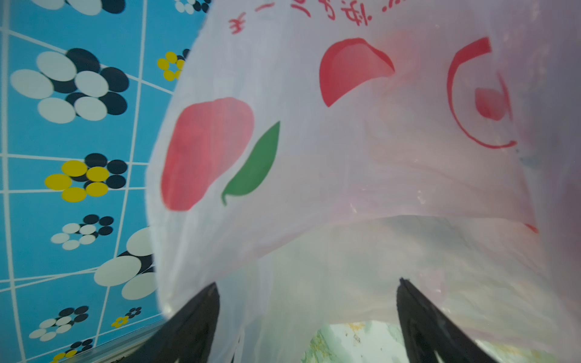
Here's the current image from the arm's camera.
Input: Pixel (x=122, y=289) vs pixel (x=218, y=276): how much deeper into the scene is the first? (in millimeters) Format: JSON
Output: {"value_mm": 263}
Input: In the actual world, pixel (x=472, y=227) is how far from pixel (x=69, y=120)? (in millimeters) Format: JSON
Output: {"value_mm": 545}
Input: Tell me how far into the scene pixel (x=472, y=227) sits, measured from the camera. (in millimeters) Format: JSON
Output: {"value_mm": 178}
